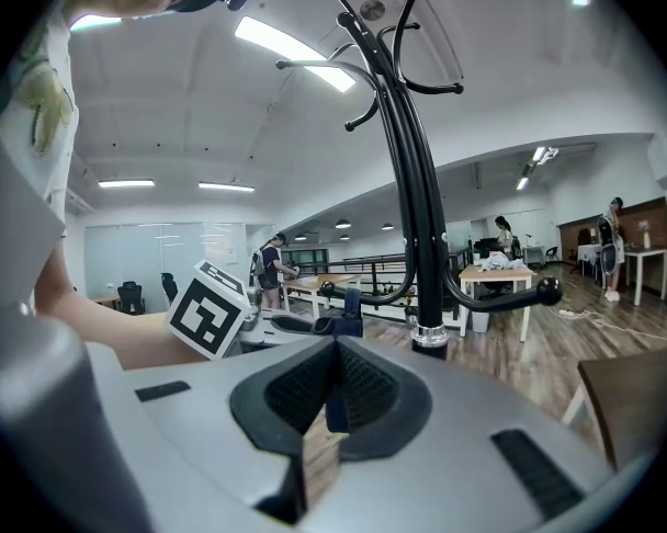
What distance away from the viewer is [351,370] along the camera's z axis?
0.09 meters

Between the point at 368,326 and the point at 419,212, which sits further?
the point at 368,326

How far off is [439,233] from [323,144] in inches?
142.19

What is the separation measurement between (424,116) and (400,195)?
2.71 m

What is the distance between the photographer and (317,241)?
514.7 centimetres

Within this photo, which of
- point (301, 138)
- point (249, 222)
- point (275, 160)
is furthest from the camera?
point (249, 222)

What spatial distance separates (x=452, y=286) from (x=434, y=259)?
0.04 m

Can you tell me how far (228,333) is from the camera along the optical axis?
126 mm

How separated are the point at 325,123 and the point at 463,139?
223.4 cm

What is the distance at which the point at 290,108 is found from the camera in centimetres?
195.6

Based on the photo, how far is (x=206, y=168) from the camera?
3.08m

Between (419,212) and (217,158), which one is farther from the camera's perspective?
(217,158)

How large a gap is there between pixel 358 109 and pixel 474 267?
9.658 feet

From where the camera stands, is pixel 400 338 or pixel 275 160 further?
pixel 275 160

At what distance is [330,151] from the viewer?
2913 millimetres

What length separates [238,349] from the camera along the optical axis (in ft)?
0.42

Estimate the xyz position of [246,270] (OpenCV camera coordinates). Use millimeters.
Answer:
(-2398, 124, 4249)

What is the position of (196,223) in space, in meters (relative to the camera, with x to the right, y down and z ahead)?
(-3.475, -1.058, 3.414)

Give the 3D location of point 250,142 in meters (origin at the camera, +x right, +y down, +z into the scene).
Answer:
(-1.704, -2.521, 2.649)

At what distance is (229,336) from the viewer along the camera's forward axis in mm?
126

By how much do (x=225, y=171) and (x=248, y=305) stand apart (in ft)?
15.85

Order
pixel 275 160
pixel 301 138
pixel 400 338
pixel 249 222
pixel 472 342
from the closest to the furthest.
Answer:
pixel 472 342 → pixel 400 338 → pixel 301 138 → pixel 275 160 → pixel 249 222

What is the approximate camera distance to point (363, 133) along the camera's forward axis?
2309mm
